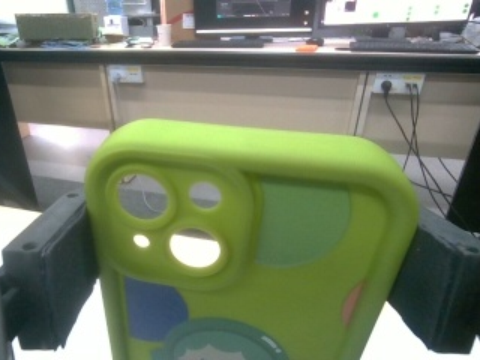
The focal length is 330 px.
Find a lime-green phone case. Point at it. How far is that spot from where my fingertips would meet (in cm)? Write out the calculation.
Where the fingertips would meet: at (225, 199), depth ≈ 11.2 cm
Lime-green phone case: at (296, 234), depth ≈ 7.7 cm
Ahead = object depth − fingertip depth = 7.7 − 11.2 = -3.5 cm
Right of the fingertips ≈ 1.4 cm
Down from the fingertips ≈ 0.6 cm
Distance = √(ahead² + right² + down²) = √((-3.5)² + 1.4² + 0.6²) = 3.8 cm
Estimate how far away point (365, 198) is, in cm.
7.2
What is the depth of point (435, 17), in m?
1.449
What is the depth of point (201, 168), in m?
0.074
